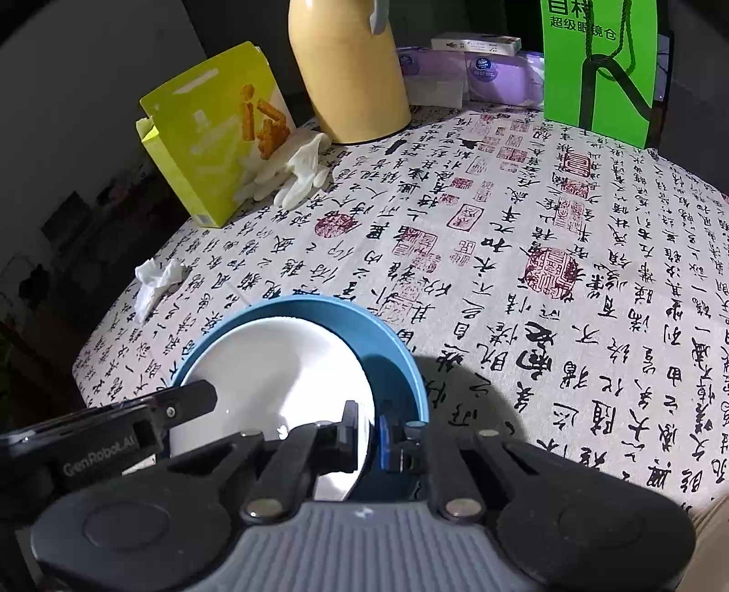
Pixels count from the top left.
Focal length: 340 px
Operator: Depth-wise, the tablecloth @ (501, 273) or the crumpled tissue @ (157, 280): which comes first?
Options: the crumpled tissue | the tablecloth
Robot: the tablecloth
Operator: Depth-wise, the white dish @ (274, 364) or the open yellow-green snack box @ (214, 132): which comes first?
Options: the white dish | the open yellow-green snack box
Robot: the white dish
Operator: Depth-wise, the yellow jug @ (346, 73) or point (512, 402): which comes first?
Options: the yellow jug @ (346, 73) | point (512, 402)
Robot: point (512, 402)
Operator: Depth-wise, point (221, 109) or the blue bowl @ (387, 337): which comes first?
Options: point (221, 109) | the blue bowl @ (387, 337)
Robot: the blue bowl @ (387, 337)
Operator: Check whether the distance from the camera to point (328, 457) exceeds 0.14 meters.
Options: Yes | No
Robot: No
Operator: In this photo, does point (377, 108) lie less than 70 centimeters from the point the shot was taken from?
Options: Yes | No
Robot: Yes
